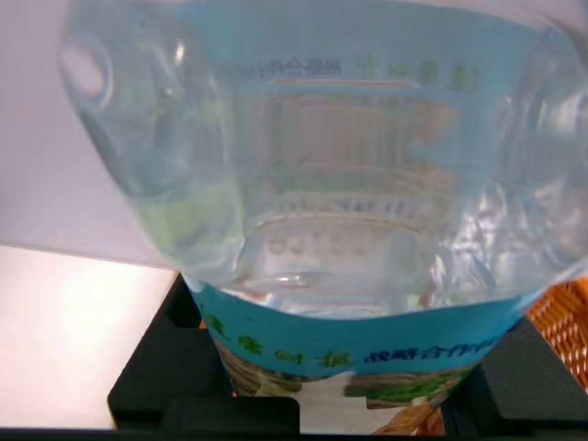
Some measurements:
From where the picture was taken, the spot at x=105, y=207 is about 13.8 in away.
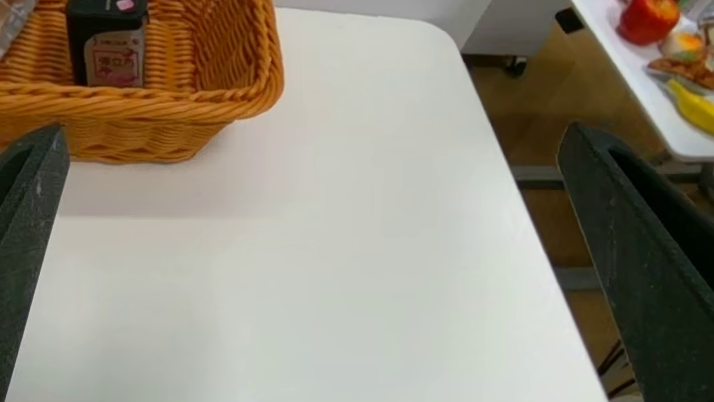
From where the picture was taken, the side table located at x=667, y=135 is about 41.0 in away.
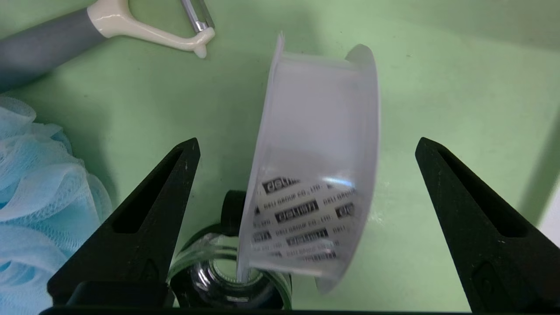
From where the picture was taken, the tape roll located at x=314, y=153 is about 3.4 in away.
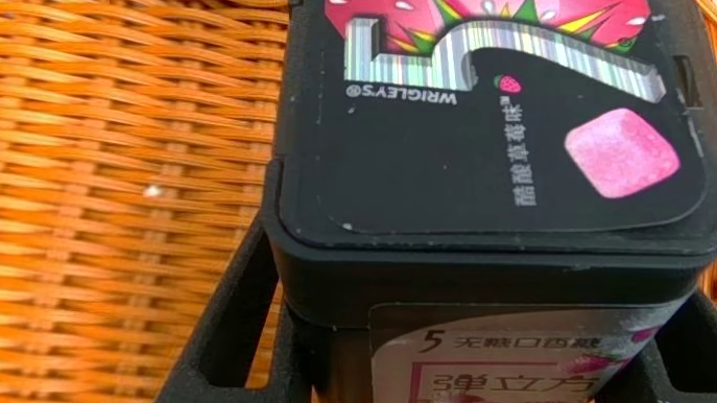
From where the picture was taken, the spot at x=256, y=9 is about 7.9 in away.
